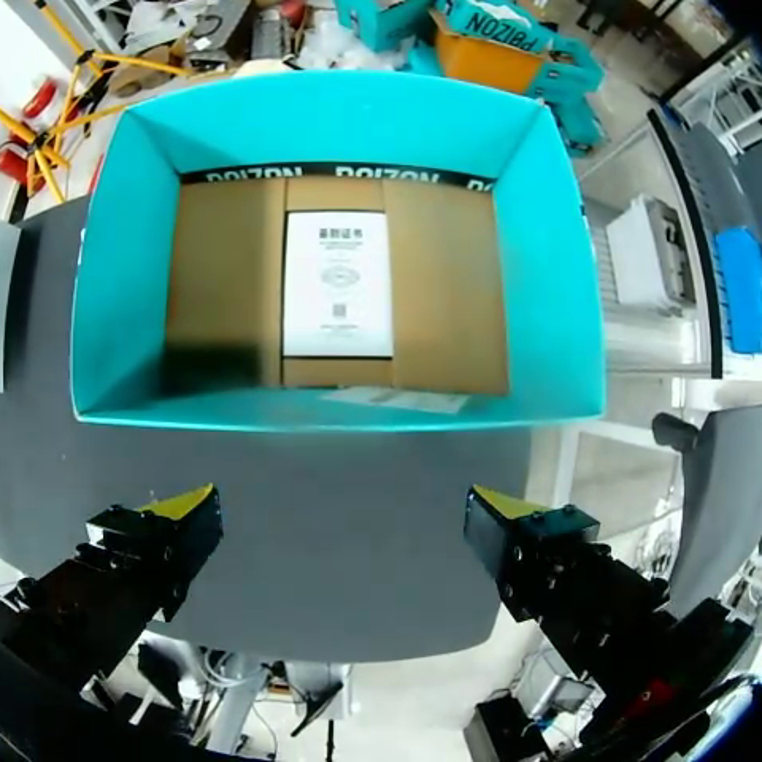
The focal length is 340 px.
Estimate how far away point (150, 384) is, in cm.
30.5
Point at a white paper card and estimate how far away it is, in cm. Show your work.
Location: (337, 286)
Edges: (284, 284), (389, 284)
Apparent size = 389 - 284 = 105 px
Real size ~ 11.1 cm
Depth = focal length * real size / apparent size = 340 * 11.1 / 105 = 35.9 cm
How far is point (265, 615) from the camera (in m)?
0.351
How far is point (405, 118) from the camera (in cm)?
24.5
